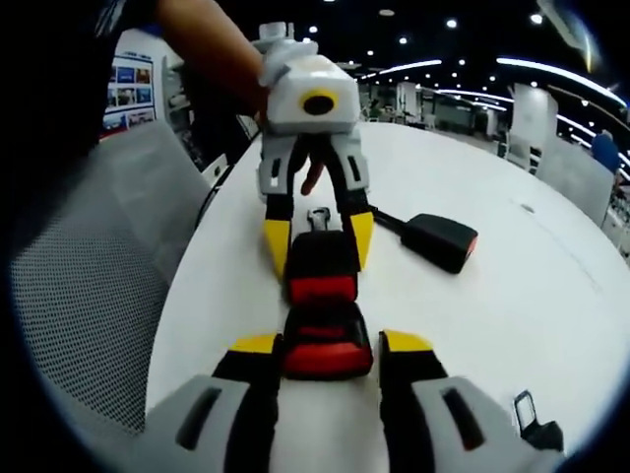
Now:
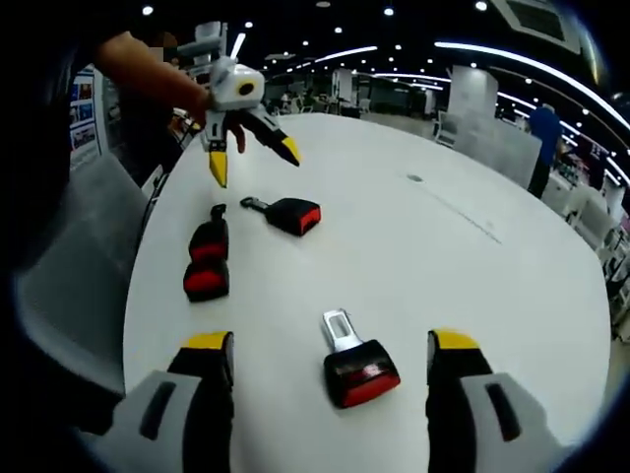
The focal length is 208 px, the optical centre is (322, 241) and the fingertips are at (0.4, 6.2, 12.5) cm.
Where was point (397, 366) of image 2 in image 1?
out of view
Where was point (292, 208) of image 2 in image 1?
[451, 233]
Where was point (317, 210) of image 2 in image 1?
[475, 239]
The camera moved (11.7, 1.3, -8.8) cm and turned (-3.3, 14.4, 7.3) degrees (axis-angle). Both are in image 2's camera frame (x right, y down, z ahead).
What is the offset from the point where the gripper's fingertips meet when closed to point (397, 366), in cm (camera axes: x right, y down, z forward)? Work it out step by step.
In image 1: out of view, so can't triangulate
Estimated depth: about 15.0 cm
Right of the camera: about 6.6 cm
Down from the camera: about 10.9 cm
Offset = (right, down, depth) - fingertips = (6.6, 10.9, 15.0) - (0.4, 6.2, 12.5) = (6.2, 4.7, 2.5) cm
If I closed now, would that point be between the fingertips? no
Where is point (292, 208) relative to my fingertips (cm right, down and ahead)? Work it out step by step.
In image 1: (451, 233)
Lens distortion: too large to triangulate
Estimated depth: about 28.5 cm
Right of the camera = (x - centre x) * depth / focal length = (292 - 322) * 28.5 / 208 = -4.1 cm
Down from the camera = (y - centre y) * depth / focal length = (208 - 241) * 28.5 / 208 = -4.5 cm
Offset = (right, down, depth) - fingertips = (-4.1, -4.5, 28.5) - (0.4, 6.2, 12.5) = (-4.5, -10.7, 16.0) cm
If I closed now, would that point be between the fingertips? no
